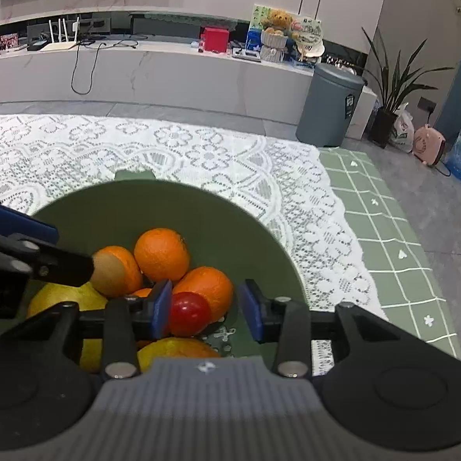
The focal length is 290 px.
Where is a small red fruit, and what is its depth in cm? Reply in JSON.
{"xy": [189, 313], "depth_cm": 17.2}
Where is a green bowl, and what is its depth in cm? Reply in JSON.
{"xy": [251, 226], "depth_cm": 20.7}
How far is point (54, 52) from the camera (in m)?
1.23
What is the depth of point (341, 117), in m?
1.21
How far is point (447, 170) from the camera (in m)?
1.56
